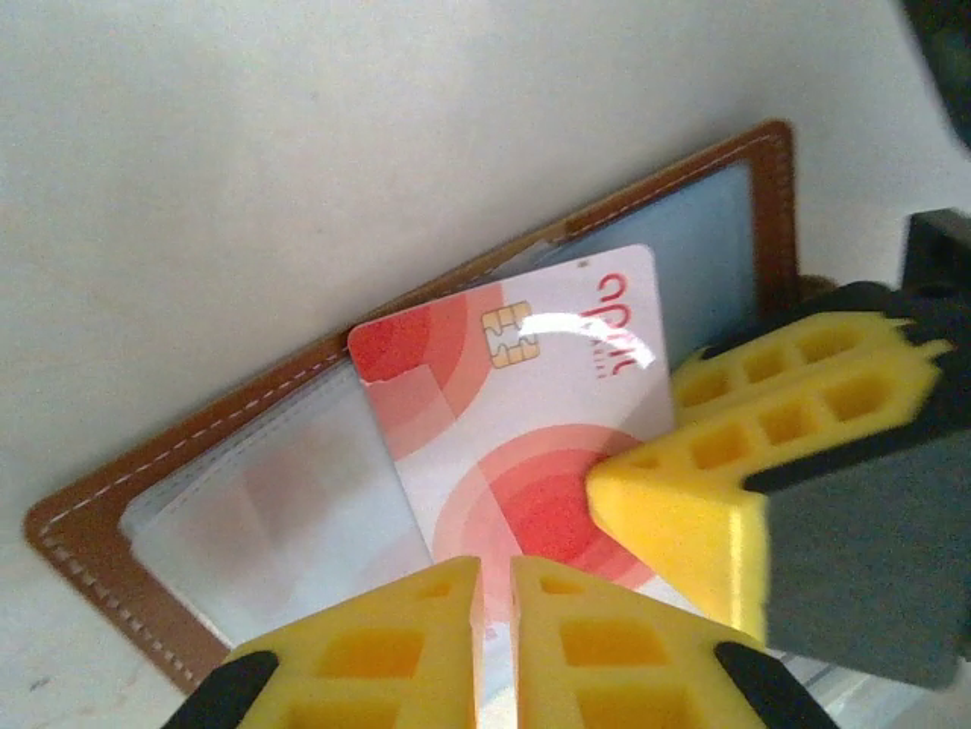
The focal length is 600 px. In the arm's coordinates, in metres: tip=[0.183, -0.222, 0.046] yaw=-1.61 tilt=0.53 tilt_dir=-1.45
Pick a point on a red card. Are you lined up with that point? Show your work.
Red card: at (516, 410)
Spot straight below the gripper: (427, 504)
Offset right in the image ≈ 0.017 m
Offset up in the image ≈ 0.017 m
Image right, in the arm's axes = (cos(yaw), sin(yaw)) = (cos(-1.61), sin(-1.61)) = (-0.039, -0.999)
Image up, in the arm's axes = (-sin(yaw), cos(yaw)) = (0.999, -0.039)
Move = offset right × image right + offset up × image up = 0.017 × (-0.039, -0.999) + 0.017 × (0.999, -0.039) = (0.016, -0.018) m
New position = tip + move = (0.183, -0.222) + (0.016, -0.018) = (0.199, -0.240) m
Length of the move = √(0.016² + (-0.018)²) = 0.024 m
Lined up (within 0.02 m)? 0.024 ≥ 0.02, so no
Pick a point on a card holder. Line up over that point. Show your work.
Card holder: at (69, 550)
Spot straight below the gripper: (427, 504)
Offset right in the image ≈ -0.057 m
Offset up in the image ≈ 0.007 m (measured in the arm's xy plane; from this camera angle, the point appears below the landing spot)
Image right, in the arm's axes = (cos(yaw), sin(yaw)) = (cos(-1.61), sin(-1.61)) = (-0.039, -0.999)
Image up, in the arm's axes = (-sin(yaw), cos(yaw)) = (0.999, -0.039)
Move = offset right × image right + offset up × image up = -0.057 × (-0.039, -0.999) + 0.007 × (0.999, -0.039) = (0.009, 0.057) m
New position = tip + move = (0.183, -0.222) + (0.009, 0.057) = (0.192, -0.165) m
Length of the move = √(0.009² + 0.057²) = 0.058 m
Lined up already (within 0.02 m)? 0.058 ≥ 0.02, so no
